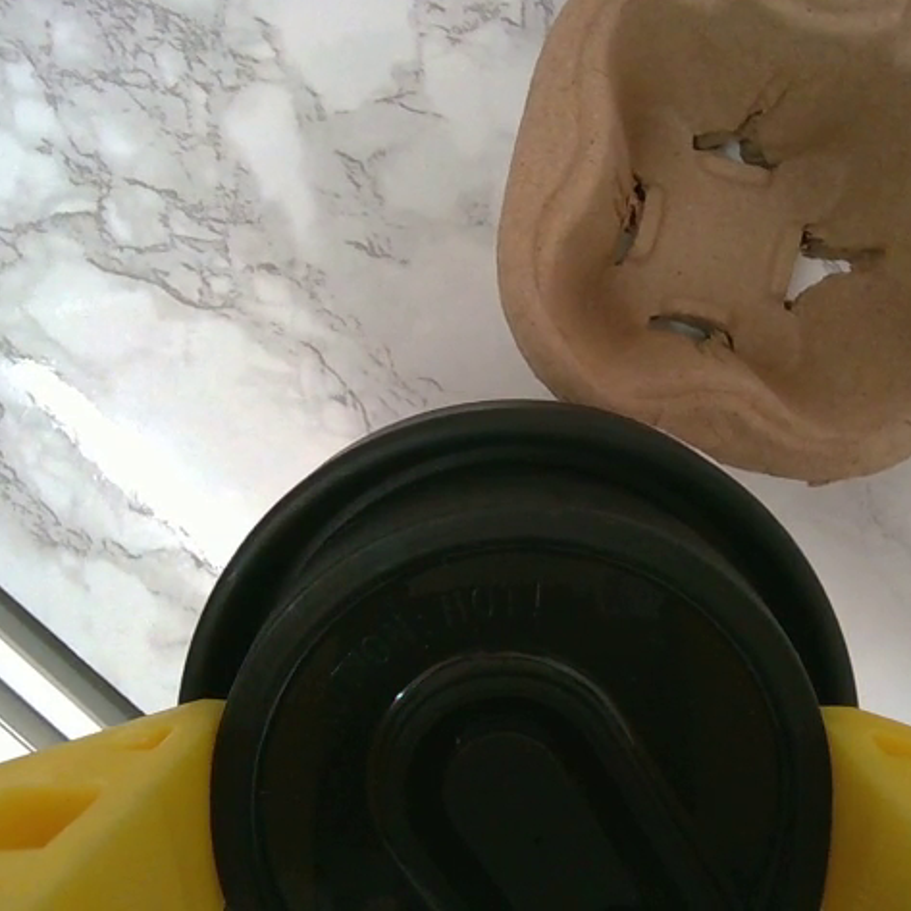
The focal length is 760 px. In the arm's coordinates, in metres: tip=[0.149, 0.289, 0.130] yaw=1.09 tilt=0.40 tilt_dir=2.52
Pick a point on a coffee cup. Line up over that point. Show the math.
Coffee cup: pixel (517, 728)
Going straight down, the gripper lands at: (520, 747)
Gap right in the image ≈ -0.001 m
Gap up in the image ≈ 0.008 m
Image right, in the arm's axes = (cos(yaw), sin(yaw)) = (cos(1.09), sin(1.09)) = (0.462, 0.887)
Image up, in the arm's axes = (-sin(yaw), cos(yaw)) = (-0.887, 0.462)
Move = gap right × image right + gap up × image up = -0.001 × (0.462, 0.887) + 0.008 × (-0.887, 0.462) = (-0.008, 0.003) m
New position = tip + move = (0.149, 0.289) + (-0.008, 0.003) = (0.141, 0.292) m
Length of the move = √((-0.008)² + 0.003²) = 0.009 m
Already lined up (within 0.02 m)? 0.009 < 0.02, so yes
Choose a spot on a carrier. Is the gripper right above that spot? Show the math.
Carrier: pixel (771, 218)
Going straight down, the gripper lands at: (520, 747)
Gap right in the image ≈ 0.070 m
Gap up in the image ≈ 0.093 m
Image right, in the arm's axes = (cos(yaw), sin(yaw)) = (cos(1.09), sin(1.09)) = (0.462, 0.887)
Image up, in the arm's axes = (-sin(yaw), cos(yaw)) = (-0.887, 0.462)
Move = gap right × image right + gap up × image up = 0.070 × (0.462, 0.887) + 0.093 × (-0.887, 0.462) = (-0.050, 0.105) m
New position = tip + move = (0.149, 0.289) + (-0.050, 0.105) = (0.099, 0.394) m
Length of the move = √((-0.050)² + 0.105²) = 0.116 m
Lined up (within 0.02 m)? 0.116 ≥ 0.02, so no
